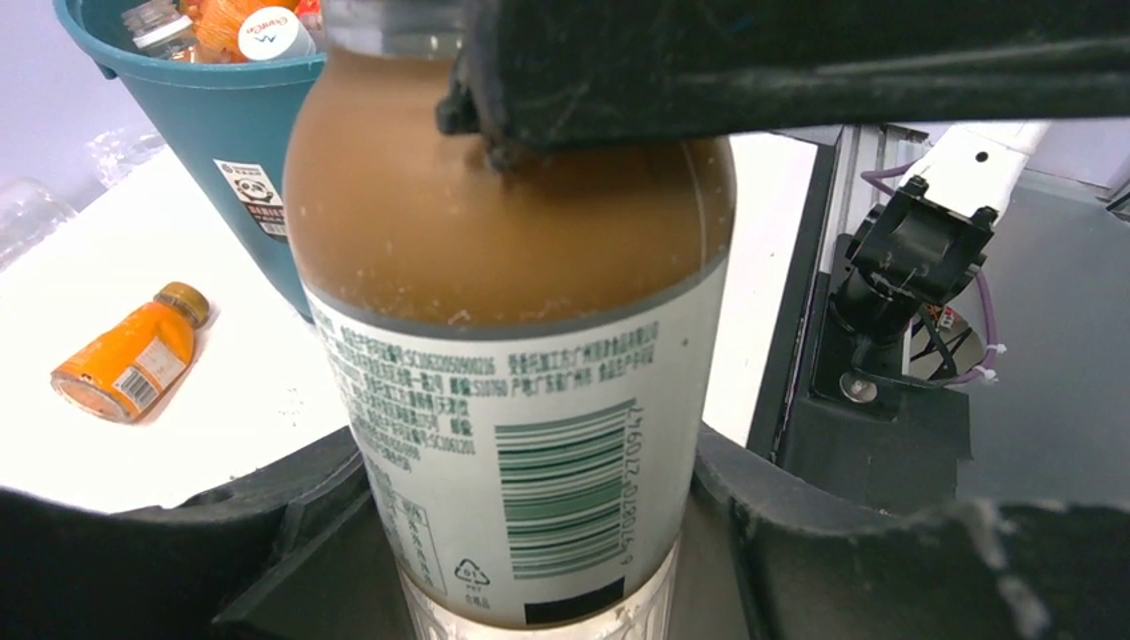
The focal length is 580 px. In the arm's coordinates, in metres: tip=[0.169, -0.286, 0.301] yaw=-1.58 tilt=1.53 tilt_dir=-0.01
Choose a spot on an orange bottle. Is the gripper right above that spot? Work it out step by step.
Orange bottle: pixel (119, 374)
Where the gripper would land: (545, 617)
Offset right in the image ≈ -0.324 m
Offset up in the image ≈ 0.150 m
Image right, in the arm's axes = (cos(yaw), sin(yaw)) = (cos(-1.58), sin(-1.58)) = (-0.009, -1.000)
Image up, in the arm's axes = (-sin(yaw), cos(yaw)) = (1.000, -0.009)
Move = offset right × image right + offset up × image up = -0.324 × (-0.009, -1.000) + 0.150 × (1.000, -0.009) = (0.153, 0.323) m
Goal = tip + move = (0.169, -0.286) + (0.153, 0.323) = (0.322, 0.037) m
Length of the move = √(0.153² + 0.323²) = 0.357 m
Lined up (within 0.02 m)? 0.357 ≥ 0.02, so no
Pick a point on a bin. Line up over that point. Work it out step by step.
Bin: pixel (221, 107)
Where the gripper would land: (545, 617)
Offset right in the image ≈ -0.168 m
Offset up in the image ≈ 0.184 m
Image right, in the arm's axes = (cos(yaw), sin(yaw)) = (cos(-1.58), sin(-1.58)) = (-0.009, -1.000)
Image up, in the arm's axes = (-sin(yaw), cos(yaw)) = (1.000, -0.009)
Move = offset right × image right + offset up × image up = -0.168 × (-0.009, -1.000) + 0.184 × (1.000, -0.009) = (0.186, 0.166) m
Goal = tip + move = (0.169, -0.286) + (0.186, 0.166) = (0.355, -0.120) m
Length of the move = √(0.186² + 0.166²) = 0.249 m
Lined up to begin with (within 0.02 m)? 0.249 ≥ 0.02, so no
